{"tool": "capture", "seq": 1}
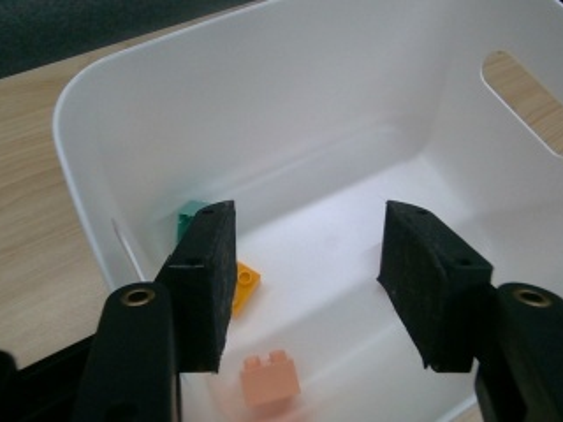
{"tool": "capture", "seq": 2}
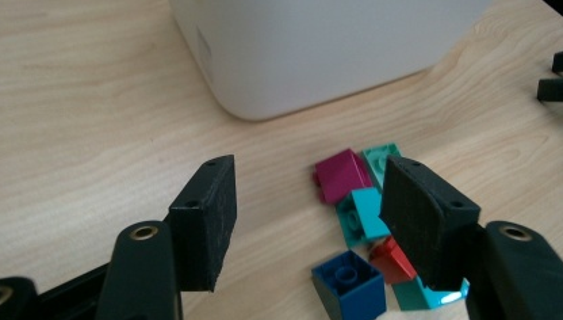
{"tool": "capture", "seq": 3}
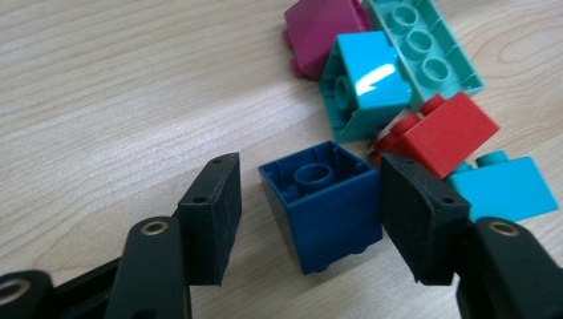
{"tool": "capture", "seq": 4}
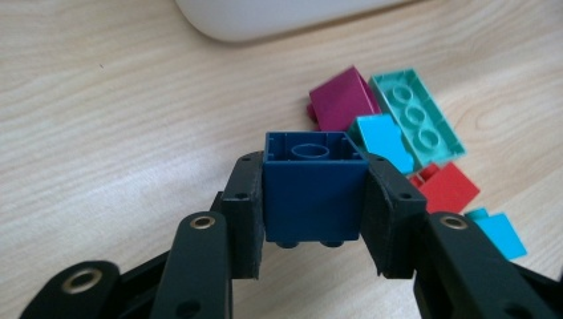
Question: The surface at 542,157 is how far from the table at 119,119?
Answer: 25.9 cm

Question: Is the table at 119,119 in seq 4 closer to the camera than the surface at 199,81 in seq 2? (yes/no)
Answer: yes

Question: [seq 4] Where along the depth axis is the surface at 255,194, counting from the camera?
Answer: 7.9 cm

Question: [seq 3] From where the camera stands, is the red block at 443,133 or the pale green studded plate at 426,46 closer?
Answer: the red block

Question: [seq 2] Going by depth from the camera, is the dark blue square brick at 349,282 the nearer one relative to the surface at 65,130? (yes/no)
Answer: yes

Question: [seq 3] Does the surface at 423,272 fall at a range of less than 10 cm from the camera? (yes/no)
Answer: yes

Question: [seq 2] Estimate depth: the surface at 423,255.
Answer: 7.7 cm

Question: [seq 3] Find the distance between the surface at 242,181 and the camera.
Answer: 11.6 cm

